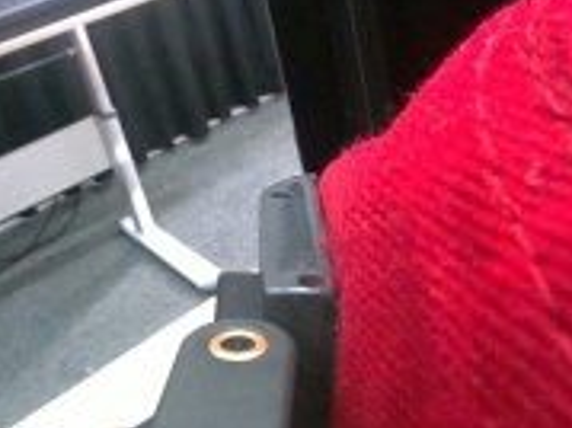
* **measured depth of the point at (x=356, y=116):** 1.53 m.
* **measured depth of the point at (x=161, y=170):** 2.34 m.
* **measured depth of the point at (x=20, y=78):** 2.00 m.
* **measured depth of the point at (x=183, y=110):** 2.44 m.
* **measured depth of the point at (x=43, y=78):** 2.04 m.
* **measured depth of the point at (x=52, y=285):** 1.85 m.
